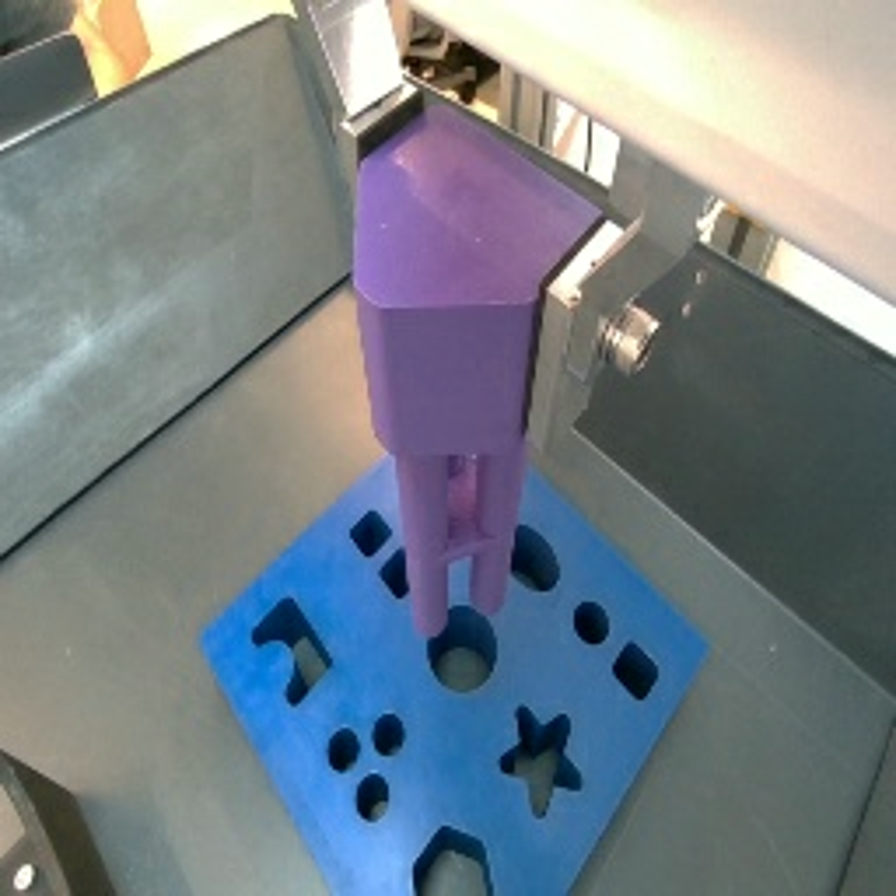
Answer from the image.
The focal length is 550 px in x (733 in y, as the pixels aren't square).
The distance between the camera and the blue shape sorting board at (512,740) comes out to 310 millimetres.
